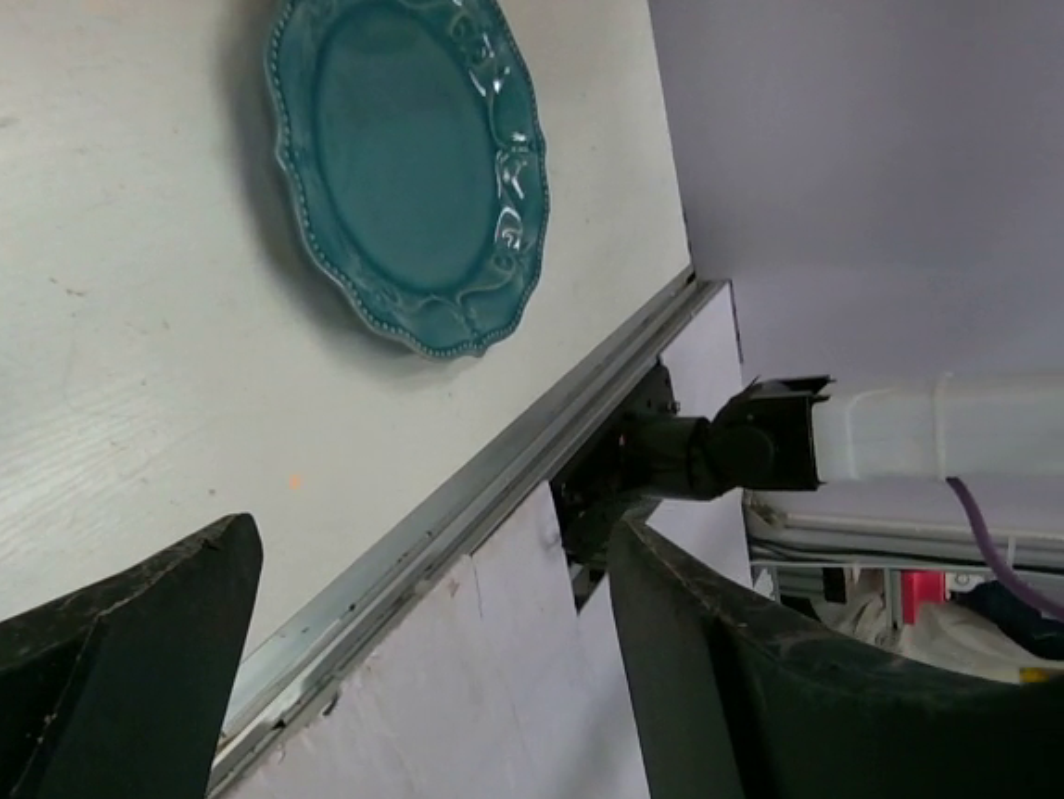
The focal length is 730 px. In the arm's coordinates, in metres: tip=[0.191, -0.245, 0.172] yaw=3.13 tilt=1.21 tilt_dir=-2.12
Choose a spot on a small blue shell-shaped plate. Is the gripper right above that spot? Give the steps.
Small blue shell-shaped plate: at (410, 143)
Where the gripper would land: (71, 515)
Gap right in the picture ≈ 0.150 m
Gap up in the picture ≈ 0.178 m
Picture right, in the arm's axes = (cos(yaw), sin(yaw)) = (cos(3.13), sin(3.13)) = (-1.000, 0.012)
Picture up, in the arm's axes = (-sin(yaw), cos(yaw)) = (-0.012, -1.000)
Move = gap right × picture right + gap up × picture up = 0.150 × (-1.000, 0.012) + 0.178 × (-0.012, -1.000) = (-0.152, -0.176) m
Target = tip + move = (0.191, -0.245) + (-0.152, -0.176) = (0.039, -0.421) m
Distance to move = √((-0.152)² + (-0.176)²) = 0.233 m
Lined up (within 0.02 m)? 0.233 ≥ 0.02, so no
